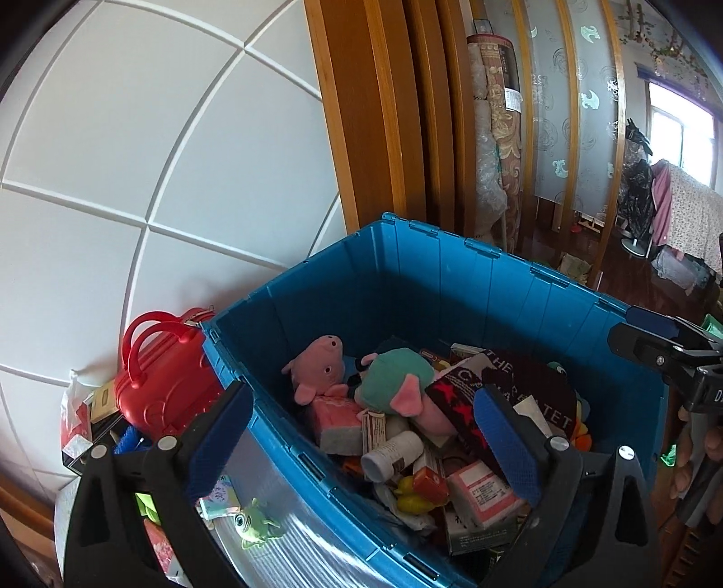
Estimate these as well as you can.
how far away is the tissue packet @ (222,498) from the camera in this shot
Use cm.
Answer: 37.4 centimetres.
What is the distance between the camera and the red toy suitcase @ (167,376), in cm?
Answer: 40.0 centimetres.
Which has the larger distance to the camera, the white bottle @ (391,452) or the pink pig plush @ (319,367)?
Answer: The pink pig plush.
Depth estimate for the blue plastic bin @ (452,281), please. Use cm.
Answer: 47.6 centimetres.
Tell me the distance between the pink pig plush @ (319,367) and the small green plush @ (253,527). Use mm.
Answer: 317 millimetres.
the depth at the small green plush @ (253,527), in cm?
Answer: 33.3 centimetres.
